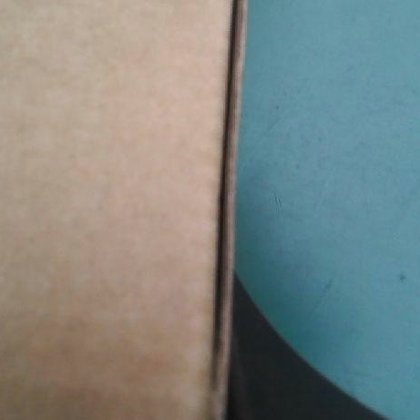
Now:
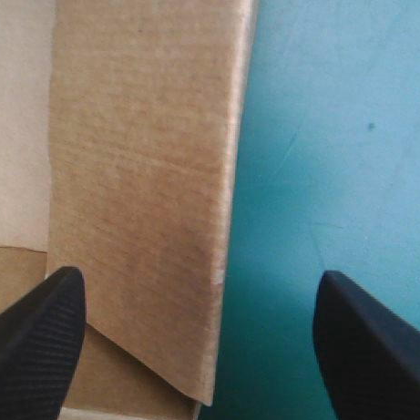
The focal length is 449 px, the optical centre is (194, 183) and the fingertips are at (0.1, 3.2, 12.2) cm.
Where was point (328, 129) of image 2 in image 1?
[362, 279]
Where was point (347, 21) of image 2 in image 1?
[373, 183]
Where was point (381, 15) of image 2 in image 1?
[403, 180]
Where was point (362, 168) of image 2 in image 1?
[397, 317]
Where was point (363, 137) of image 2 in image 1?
[395, 287]
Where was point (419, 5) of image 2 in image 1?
out of view
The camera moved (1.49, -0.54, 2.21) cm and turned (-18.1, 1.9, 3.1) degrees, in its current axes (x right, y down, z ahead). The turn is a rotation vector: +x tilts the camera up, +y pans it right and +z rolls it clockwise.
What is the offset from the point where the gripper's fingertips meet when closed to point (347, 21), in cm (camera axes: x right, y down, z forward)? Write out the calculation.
Same point in image 1: (373, 183)
Lens distortion: small
Without the rotation = (373, 183) rotated by (18.1, -1.9, -3.1) degrees = (361, 27)
Parallax in x = 361 - 347 = 14 px
Pixels from centre = 361 - 194 = 167 px
Depth = (focal length * move right - pixels from centre * move ahead) / parallax = (449 * 1.49 - 167 * 2.21) / 14 = (669.01 - 369.07) / 14 = 299.94 / 14 = 21.4 cm
Right of the camera: about 7.2 cm
Down from the camera: about -7.6 cm
Offset = (right, down, depth) - fingertips = (7.2, -7.6, 21.4) - (0.1, 3.2, 12.2) = (7.1, -10.8, 9.2) cm
Between the fingers? no
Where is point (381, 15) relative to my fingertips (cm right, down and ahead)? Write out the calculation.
Same point in image 1: (403, 180)
Lens distortion: small
Without the rotation = (403, 180) rotated by (18.1, -1.9, -3.1) degrees = (392, 22)
Parallax in x = 392 - 381 = 11 px
Pixels from centre = 392 - 194 = 198 px
Depth = (focal length * move right - pixels from centre * move ahead) / parallax = (449 * 1.49 - 198 * 2.21) / 11 = (669.01 - 437.58) / 11 = 231.43 / 11 = 21.0 cm
Right of the camera: about 8.6 cm
Down from the camera: about -7.7 cm
Offset = (right, down, depth) - fingertips = (8.6, -7.7, 21.0) - (0.1, 3.2, 12.2) = (8.5, -10.9, 8.8) cm
Between the fingers? no
